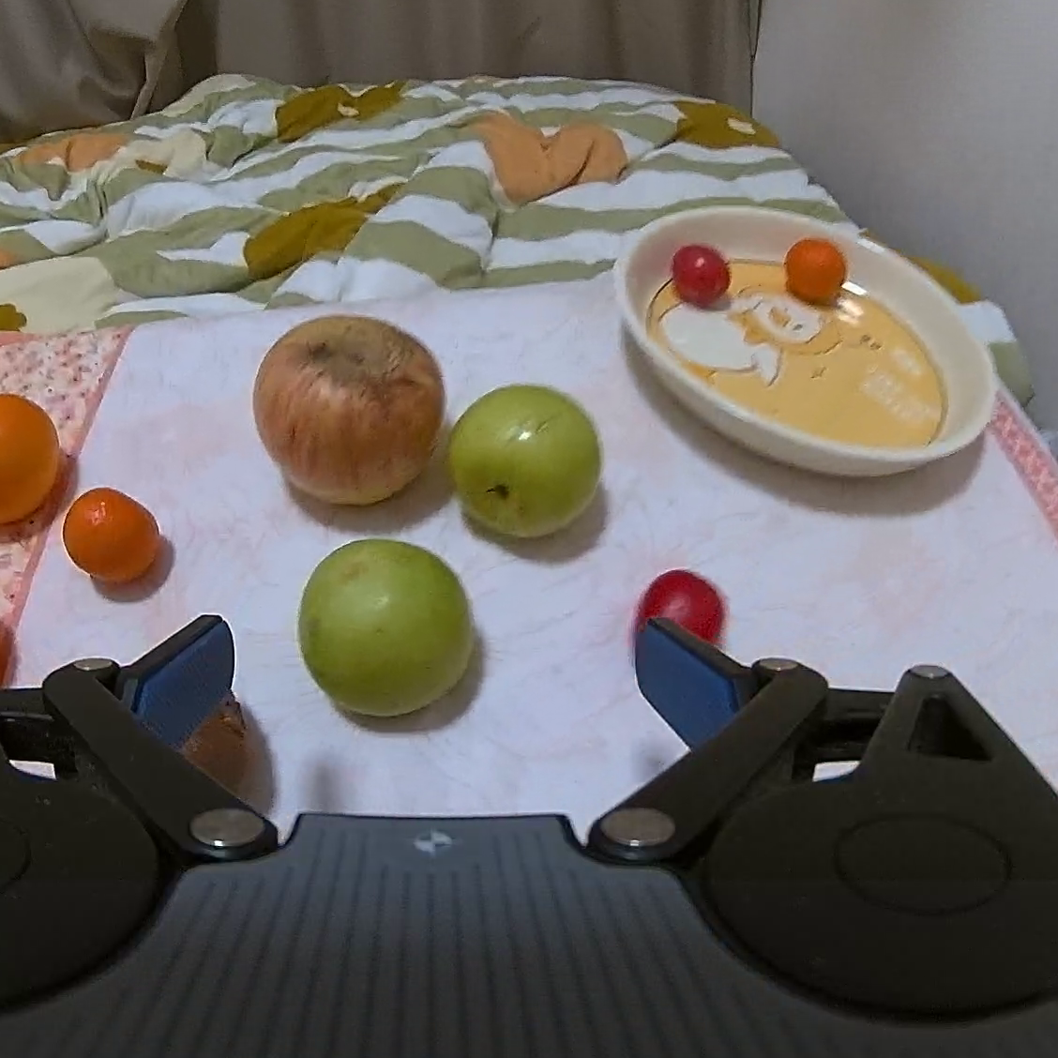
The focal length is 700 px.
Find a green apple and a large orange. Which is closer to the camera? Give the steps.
Green apple: at (385, 620), depth ≈ 18.6 cm
Large orange: at (0, 451), depth ≈ 25.1 cm
Compare the depths: 18.6 < 25.1
Closer to the camera: green apple
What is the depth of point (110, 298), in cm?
71.4
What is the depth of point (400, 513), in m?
0.266
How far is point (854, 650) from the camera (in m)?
0.208
